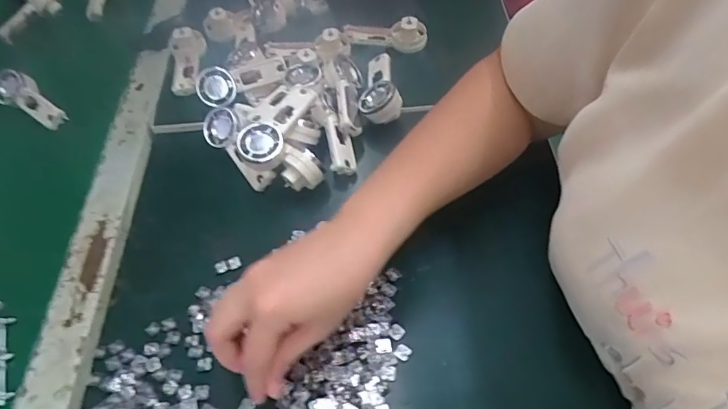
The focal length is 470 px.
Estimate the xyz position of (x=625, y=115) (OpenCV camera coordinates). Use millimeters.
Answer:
(138, -47, 247)

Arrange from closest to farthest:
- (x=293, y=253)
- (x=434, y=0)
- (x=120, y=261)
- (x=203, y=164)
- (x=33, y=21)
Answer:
1. (x=293, y=253)
2. (x=120, y=261)
3. (x=203, y=164)
4. (x=33, y=21)
5. (x=434, y=0)

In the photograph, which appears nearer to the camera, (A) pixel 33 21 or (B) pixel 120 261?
(B) pixel 120 261

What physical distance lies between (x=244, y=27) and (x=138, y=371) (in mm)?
393

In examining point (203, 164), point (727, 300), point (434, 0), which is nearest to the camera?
point (727, 300)

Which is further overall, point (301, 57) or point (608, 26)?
point (301, 57)

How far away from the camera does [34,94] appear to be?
0.51 metres

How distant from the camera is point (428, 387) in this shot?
0.33 meters

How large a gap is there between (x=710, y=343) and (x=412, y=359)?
0.19 meters

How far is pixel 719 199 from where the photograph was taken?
196 mm

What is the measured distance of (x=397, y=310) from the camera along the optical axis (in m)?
0.37

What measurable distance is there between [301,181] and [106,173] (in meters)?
0.21

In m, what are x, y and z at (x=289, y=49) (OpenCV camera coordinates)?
(-0.083, -0.173, 0.523)

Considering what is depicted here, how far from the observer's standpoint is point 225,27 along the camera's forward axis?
554mm

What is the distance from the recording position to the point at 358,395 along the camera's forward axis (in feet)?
1.09

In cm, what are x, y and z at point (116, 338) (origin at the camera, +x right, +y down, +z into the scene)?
(-19.4, 10.5, 36.9)

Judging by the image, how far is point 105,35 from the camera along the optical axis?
0.58 meters

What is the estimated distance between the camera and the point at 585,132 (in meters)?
0.28

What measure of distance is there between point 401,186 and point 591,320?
0.14 meters

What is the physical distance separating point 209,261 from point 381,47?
1.001 feet

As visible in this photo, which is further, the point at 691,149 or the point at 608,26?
the point at 608,26

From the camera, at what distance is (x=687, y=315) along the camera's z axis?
0.691 feet

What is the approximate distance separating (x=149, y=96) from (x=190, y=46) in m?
0.07
